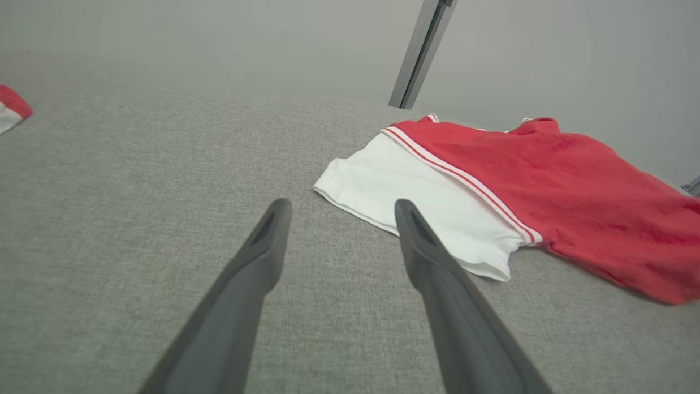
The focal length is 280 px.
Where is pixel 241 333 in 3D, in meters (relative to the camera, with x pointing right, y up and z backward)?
(-0.025, -0.032, -0.066)

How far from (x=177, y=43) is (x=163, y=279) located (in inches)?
24.67

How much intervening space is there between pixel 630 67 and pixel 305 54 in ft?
2.54

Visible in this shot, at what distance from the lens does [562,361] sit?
14.8 cm

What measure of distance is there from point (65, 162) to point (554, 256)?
343 mm

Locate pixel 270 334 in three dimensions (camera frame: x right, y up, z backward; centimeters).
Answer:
(-3.6, -6.3, -12.8)

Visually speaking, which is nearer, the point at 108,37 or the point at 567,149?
the point at 567,149

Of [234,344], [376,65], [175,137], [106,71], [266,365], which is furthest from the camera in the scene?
[376,65]

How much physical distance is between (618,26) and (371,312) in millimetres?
836

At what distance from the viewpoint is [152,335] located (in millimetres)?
117

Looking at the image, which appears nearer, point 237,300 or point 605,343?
point 237,300

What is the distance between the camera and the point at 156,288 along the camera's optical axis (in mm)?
130

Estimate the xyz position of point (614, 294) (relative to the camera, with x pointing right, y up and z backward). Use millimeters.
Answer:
(188, -69, -189)

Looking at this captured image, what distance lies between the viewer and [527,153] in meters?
0.24

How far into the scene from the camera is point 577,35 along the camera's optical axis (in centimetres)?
57.4

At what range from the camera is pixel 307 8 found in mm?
530

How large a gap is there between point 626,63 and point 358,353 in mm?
900

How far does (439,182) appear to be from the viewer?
0.23 m

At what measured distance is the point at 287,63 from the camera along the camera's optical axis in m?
0.60

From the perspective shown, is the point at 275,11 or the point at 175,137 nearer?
the point at 175,137

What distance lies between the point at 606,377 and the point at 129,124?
0.36 m

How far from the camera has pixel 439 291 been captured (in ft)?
0.23

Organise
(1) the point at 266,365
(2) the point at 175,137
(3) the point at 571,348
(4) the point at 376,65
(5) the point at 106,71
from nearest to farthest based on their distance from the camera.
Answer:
(1) the point at 266,365
(3) the point at 571,348
(2) the point at 175,137
(5) the point at 106,71
(4) the point at 376,65
